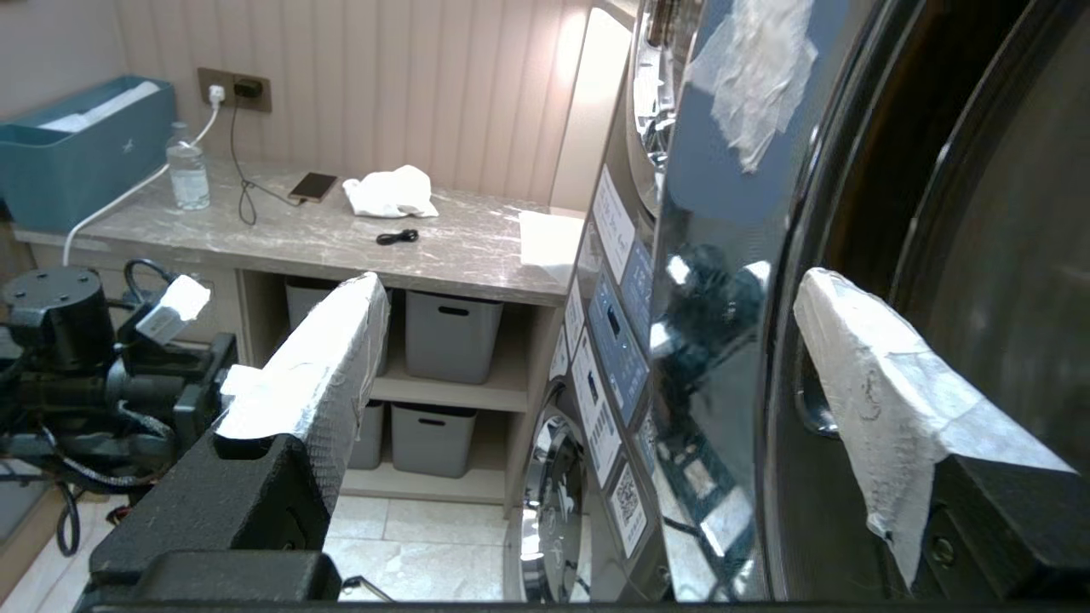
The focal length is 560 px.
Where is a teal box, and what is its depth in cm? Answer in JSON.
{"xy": [82, 149], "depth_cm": 111.6}
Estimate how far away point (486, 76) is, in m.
1.45
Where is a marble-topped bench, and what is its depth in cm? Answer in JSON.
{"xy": [357, 243], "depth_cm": 127.9}
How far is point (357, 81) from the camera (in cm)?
143.8
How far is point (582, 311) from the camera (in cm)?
102.2
